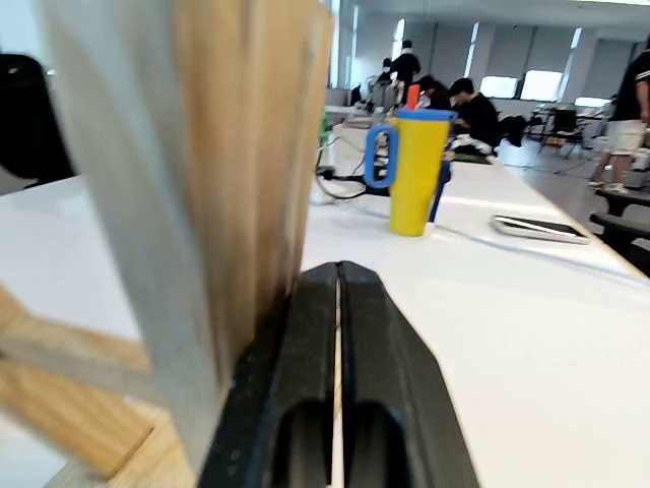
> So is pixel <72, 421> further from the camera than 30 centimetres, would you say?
no
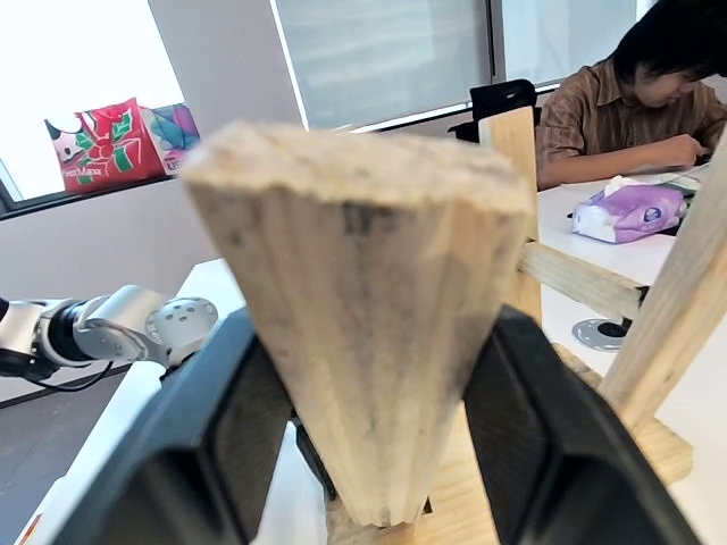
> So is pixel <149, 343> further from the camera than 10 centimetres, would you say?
yes
